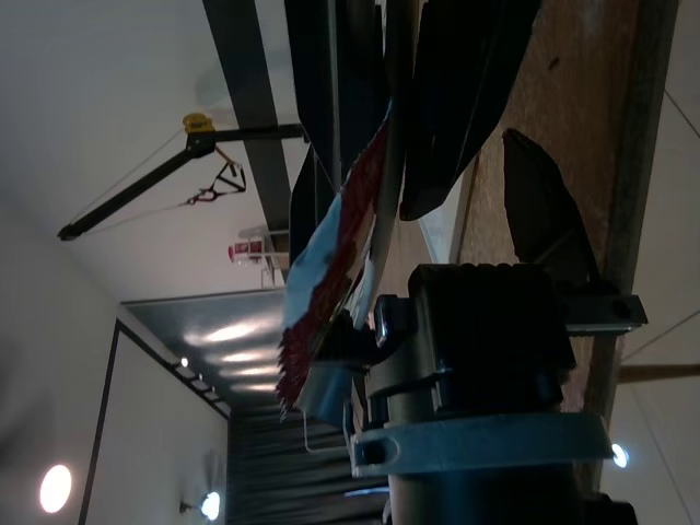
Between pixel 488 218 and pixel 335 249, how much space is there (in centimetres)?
20.2

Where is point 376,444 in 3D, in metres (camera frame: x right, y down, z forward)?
(0.006, 0.035, 0.086)

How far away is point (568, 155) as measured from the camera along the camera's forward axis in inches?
6.66

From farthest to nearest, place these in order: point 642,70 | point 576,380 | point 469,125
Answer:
point 576,380, point 642,70, point 469,125

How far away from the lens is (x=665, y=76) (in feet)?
0.449

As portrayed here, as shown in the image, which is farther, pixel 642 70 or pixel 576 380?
pixel 576 380

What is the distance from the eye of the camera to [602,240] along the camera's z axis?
0.156 meters

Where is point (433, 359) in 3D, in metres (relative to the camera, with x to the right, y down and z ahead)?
(0.017, 0.017, 0.085)

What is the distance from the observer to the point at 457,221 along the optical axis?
0.293 meters

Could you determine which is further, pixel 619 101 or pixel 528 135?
pixel 528 135

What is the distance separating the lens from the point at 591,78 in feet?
0.489

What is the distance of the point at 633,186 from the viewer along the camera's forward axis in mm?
146

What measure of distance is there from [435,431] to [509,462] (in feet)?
0.043

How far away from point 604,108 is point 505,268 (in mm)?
87

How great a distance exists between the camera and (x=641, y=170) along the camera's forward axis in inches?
5.69

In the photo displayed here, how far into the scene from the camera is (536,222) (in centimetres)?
15.3

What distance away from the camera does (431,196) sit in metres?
0.088

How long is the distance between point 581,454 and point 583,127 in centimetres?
12.4

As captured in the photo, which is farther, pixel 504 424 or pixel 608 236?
pixel 608 236

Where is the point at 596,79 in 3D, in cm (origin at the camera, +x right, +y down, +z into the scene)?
(8.5, -6.5, 14.7)

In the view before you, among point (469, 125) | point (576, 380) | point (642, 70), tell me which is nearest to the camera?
point (469, 125)
